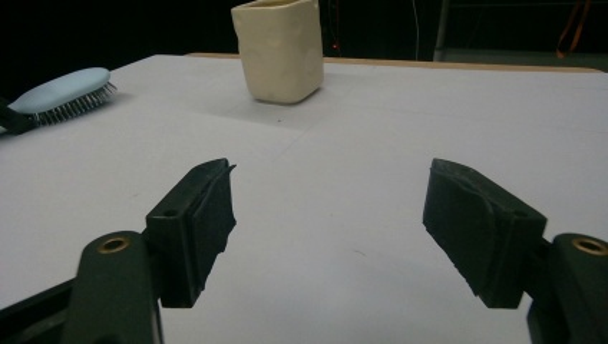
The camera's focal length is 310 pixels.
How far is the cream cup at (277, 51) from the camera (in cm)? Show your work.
Actual span: about 9.6 cm
Edges: (240, 55), (322, 48)
Apparent span = sqrt((322 - 240)^2 + (55 - 48)^2) = 82 px
Depth = focal length * actual span / apparent span = 310 * 9.6 / 82 = 36.3 cm
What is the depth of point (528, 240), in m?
0.07
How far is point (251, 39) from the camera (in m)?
0.34
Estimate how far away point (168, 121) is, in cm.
37.8
